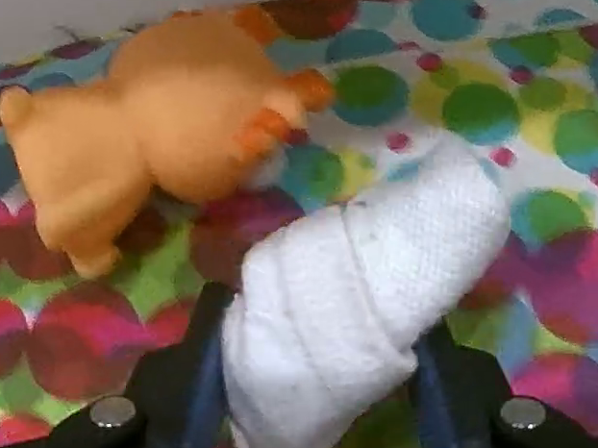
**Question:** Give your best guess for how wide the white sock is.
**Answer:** 34 mm.

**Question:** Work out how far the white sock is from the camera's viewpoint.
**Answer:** 94 mm.

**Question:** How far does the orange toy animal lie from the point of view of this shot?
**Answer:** 134 mm.

